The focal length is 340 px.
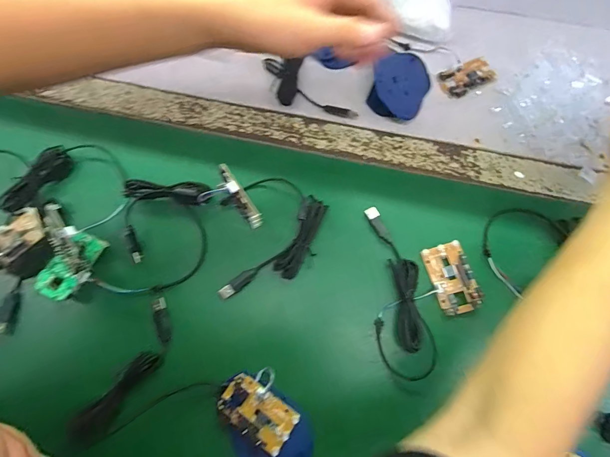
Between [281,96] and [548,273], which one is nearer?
[548,273]

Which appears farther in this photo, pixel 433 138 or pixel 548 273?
pixel 433 138

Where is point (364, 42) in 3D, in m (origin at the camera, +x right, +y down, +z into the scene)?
(0.049, -0.155, 0.280)

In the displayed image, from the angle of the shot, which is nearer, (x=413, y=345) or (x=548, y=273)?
(x=548, y=273)

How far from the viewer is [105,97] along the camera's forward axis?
47.5 centimetres

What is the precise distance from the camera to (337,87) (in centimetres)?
47.1

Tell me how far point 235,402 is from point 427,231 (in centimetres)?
28.9

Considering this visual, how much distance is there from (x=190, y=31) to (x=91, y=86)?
30.2 cm

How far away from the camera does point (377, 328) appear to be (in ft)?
1.25

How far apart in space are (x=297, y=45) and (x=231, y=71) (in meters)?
0.25

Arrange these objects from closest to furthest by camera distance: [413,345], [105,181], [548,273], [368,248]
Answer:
[548,273] → [413,345] → [368,248] → [105,181]

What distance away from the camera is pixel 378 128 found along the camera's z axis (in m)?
0.45

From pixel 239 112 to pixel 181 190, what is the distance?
13.8cm

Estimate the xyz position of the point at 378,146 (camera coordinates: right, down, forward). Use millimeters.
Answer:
(97, -108, 441)

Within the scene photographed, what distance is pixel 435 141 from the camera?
44.3 cm

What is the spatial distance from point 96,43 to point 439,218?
382mm

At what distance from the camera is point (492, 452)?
20.0 cm

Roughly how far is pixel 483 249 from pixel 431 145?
5.82 inches

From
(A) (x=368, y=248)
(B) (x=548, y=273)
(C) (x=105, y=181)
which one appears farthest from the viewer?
(C) (x=105, y=181)

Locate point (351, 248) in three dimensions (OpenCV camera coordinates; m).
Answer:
(0.057, 0.025, 0.412)

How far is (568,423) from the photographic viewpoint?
0.646 ft

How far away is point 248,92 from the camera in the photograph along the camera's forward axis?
0.47 meters

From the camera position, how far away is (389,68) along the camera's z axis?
453 mm
